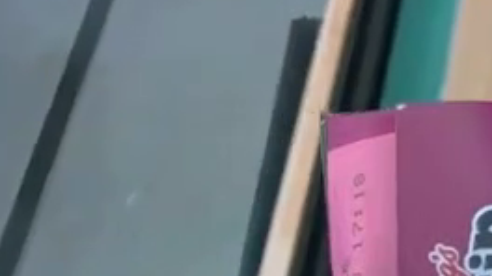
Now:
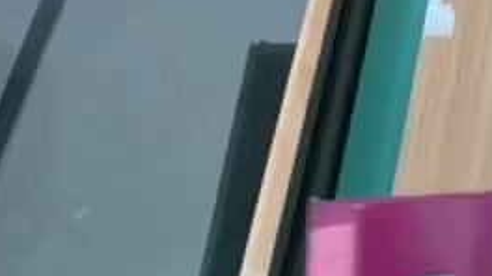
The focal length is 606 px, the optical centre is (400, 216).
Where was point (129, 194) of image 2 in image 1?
[178, 182]
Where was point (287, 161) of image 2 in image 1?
[318, 117]
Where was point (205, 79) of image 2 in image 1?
[251, 65]
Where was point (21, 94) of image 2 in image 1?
[75, 86]
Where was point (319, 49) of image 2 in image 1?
out of view
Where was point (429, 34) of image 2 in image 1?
out of view
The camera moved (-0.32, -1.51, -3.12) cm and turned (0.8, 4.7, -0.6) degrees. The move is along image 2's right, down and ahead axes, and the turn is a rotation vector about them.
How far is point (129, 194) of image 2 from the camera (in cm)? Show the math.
In image 1: (178, 182)
Lens distortion: small
Without the rotation = (178, 182) rotated by (-0.8, -4.7, 0.6) degrees = (120, 187)
Shift in x = 120 - 129 = -9 px, too small to triangulate
Depth by eye ≈ 130.4 cm
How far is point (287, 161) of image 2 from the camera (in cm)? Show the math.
In image 1: (318, 117)
Lens distortion: small
Without the rotation = (318, 117) rotated by (-0.8, -4.7, 0.6) degrees = (268, 123)
Shift in y = 123 - 161 = -38 px
Pixels from centre = 123 - 216 = -93 px
Depth = (focal length × move down - pixels from centre × move ahead) / shift = (606 × (-1.51) - (-93) × (-3.12)) / (-38) = (-915.06 - 290.16) / (-38) = -1205.22 / (-38) = 31.7 cm
